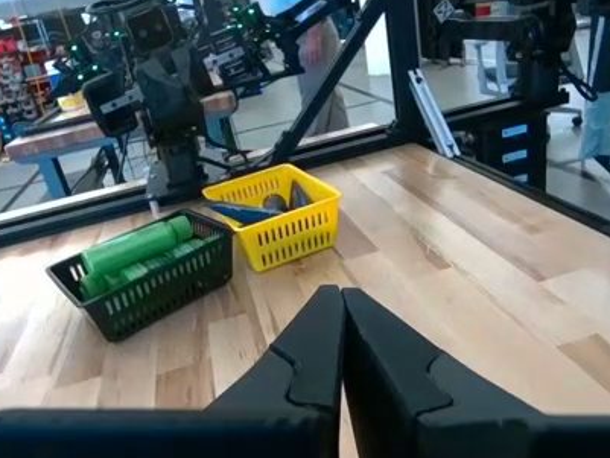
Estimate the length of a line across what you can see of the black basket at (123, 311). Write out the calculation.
True span ≈ 14.6 cm
Edge pixels: (77, 306), (232, 236)
Apparent span = √((232 - 77)² + (306 - 236)²) = 170 px
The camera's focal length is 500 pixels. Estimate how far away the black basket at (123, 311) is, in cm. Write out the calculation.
Depth = focal length · true span / apparent span = 500 · 14.6 / 170 = 42.9 cm
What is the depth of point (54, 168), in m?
1.696
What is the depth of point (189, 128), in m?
0.712
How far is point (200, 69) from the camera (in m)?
0.540
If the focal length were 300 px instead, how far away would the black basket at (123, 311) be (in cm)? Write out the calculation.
Depth = focal length · true span / apparent span = 300 · 14.6 / 170 = 25.8 cm
